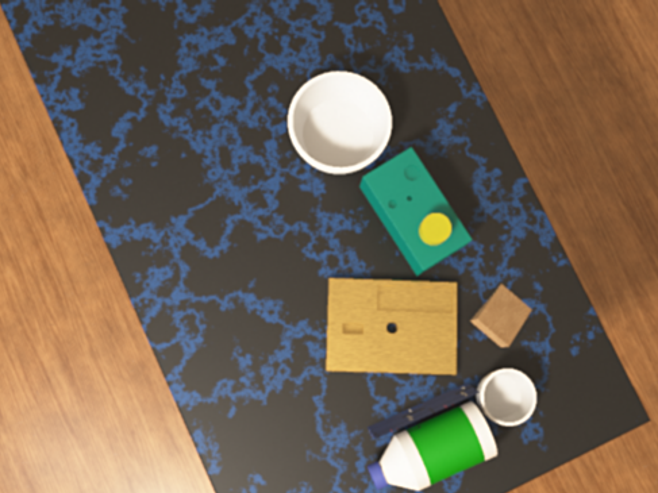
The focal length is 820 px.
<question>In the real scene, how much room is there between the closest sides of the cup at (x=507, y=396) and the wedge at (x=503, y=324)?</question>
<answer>about 3 centimetres</answer>
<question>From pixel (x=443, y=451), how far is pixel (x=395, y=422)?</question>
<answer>about 7 centimetres</answer>
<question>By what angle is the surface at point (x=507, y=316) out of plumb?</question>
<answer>about 57 degrees</answer>
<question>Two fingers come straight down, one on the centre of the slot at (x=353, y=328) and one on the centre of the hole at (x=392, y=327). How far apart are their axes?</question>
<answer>about 5 centimetres</answer>
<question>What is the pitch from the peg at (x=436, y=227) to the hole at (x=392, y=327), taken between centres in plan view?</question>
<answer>about 12 centimetres</answer>
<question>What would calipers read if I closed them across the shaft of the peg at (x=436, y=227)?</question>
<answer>about 3 centimetres</answer>
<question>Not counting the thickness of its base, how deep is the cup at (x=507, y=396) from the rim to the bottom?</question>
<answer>about 4 centimetres</answer>
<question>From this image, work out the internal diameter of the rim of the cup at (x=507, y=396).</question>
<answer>about 6 centimetres</answer>
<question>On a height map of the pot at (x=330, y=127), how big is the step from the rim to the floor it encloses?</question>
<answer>about 5 centimetres</answer>
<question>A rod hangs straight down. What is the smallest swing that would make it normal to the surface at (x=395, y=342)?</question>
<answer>about 0 degrees</answer>
